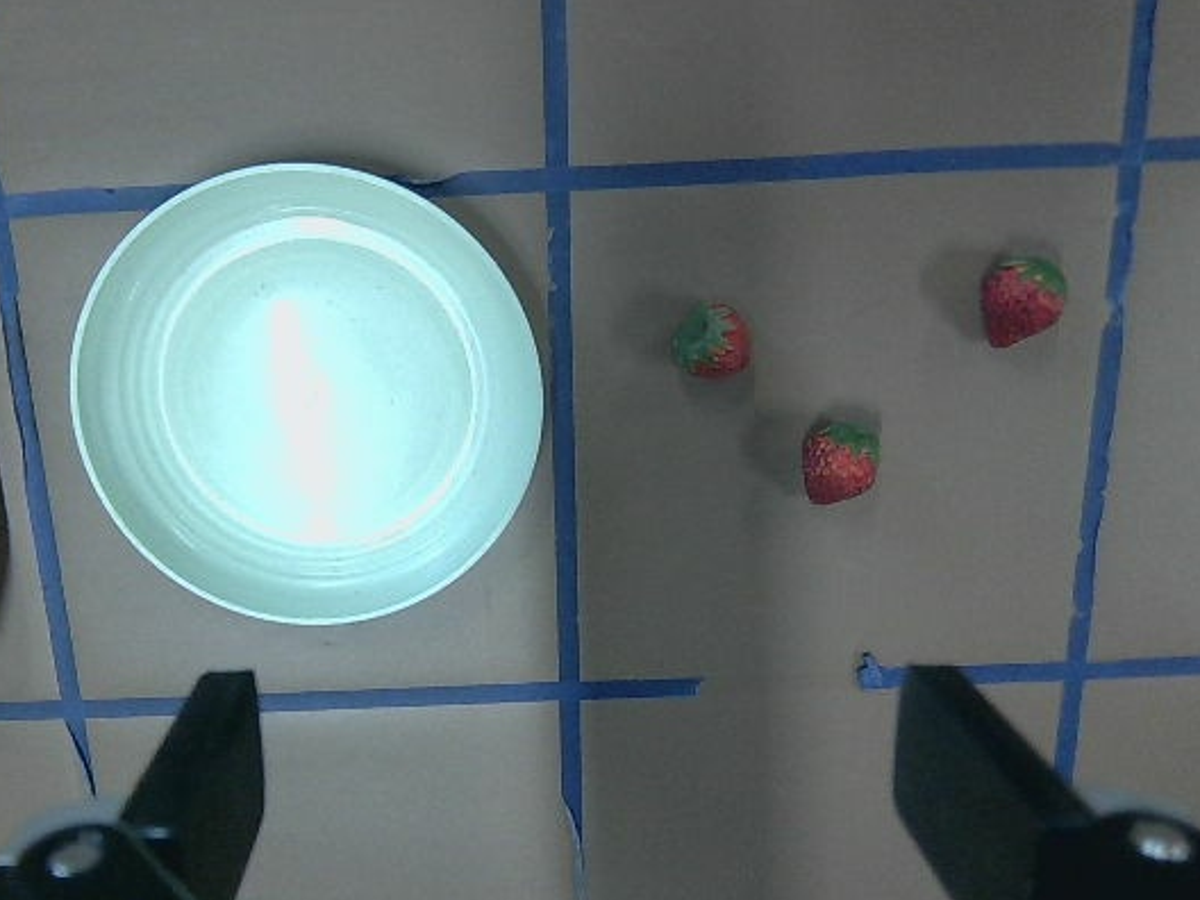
The image puts the plate located at (307, 382) at a depth of 460mm.
The span of the plate located at (307, 382) from edge to edge is 197mm.
Seen from the camera, the small red strawberry located at (1023, 292) lies at a depth of 429mm.
